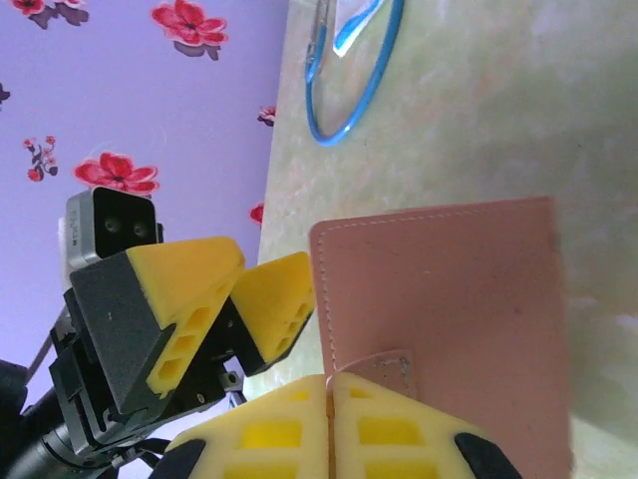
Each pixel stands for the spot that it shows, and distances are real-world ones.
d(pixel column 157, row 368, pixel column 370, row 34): 33.6 centimeters
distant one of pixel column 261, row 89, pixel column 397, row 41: pixel column 261, row 89
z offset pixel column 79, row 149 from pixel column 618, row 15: 41.2 centimeters
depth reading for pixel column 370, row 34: 35.7 centimeters
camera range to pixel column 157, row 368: 14.8 centimeters
